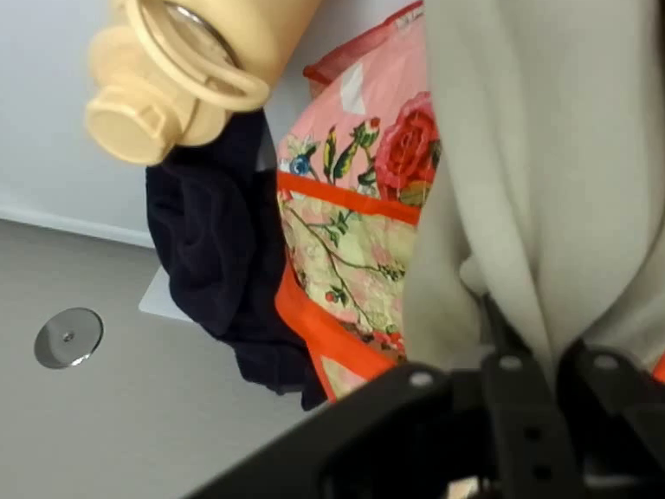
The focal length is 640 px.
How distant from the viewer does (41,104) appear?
75.9 cm

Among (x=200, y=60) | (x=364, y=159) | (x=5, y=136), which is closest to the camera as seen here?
(x=200, y=60)

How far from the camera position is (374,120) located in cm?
35.6

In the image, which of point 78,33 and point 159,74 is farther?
point 78,33

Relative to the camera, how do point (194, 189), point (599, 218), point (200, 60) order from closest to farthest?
point (599, 218), point (200, 60), point (194, 189)

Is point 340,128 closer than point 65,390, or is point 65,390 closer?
point 340,128

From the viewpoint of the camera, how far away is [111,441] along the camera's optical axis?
2.955ft

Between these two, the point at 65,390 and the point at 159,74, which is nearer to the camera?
the point at 159,74

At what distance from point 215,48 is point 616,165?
0.689 feet

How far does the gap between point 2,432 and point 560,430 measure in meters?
1.002

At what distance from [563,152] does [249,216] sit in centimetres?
51.6

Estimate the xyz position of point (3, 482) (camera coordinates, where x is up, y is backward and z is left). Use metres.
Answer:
(-0.314, -0.896, 0.437)

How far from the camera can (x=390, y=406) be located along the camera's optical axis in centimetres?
11.0

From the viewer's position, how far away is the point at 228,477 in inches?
3.77

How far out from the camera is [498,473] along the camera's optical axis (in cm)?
8.7

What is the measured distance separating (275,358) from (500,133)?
57.6 centimetres

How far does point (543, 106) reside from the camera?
13.1 centimetres

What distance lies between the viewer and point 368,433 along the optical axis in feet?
0.339

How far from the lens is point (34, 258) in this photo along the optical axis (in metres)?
1.082

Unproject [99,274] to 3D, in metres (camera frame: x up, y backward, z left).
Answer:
(-0.040, -1.044, 0.362)

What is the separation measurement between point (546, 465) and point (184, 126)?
0.880 feet

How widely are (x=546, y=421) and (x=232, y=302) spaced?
0.566m

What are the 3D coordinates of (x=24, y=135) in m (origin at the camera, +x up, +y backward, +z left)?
(0.137, -0.821, 0.369)
